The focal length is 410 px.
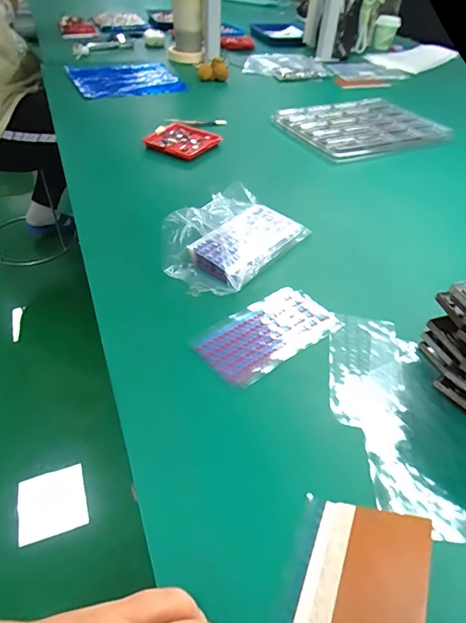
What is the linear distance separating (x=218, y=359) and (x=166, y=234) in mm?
145

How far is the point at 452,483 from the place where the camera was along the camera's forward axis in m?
0.30

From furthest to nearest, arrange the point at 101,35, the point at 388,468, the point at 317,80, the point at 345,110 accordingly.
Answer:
1. the point at 101,35
2. the point at 317,80
3. the point at 345,110
4. the point at 388,468

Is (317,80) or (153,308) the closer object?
(153,308)

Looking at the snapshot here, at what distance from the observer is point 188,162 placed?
64.2cm

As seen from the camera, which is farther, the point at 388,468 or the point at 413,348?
the point at 413,348

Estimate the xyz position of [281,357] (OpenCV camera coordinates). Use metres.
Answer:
(0.043, 0.041, 0.369)

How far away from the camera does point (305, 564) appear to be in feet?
0.83

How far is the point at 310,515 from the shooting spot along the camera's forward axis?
0.27 metres

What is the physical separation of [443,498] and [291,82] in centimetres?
97.7

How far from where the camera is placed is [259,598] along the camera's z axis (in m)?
0.24

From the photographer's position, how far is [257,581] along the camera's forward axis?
9.74 inches

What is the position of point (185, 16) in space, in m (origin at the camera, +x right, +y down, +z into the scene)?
(-0.114, -0.700, 0.966)

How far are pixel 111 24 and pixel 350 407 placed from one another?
4.667 ft

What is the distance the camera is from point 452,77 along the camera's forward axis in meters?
0.97

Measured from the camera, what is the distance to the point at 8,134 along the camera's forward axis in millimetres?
1088

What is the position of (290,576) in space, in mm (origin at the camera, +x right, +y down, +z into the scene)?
(35, 160, 249)

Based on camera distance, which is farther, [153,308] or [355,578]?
[153,308]

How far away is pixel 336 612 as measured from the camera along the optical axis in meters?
0.23

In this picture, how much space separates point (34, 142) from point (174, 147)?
0.69 m

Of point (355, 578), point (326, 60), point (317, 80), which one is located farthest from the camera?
point (326, 60)

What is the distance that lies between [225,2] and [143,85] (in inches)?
40.70

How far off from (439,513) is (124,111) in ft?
2.96
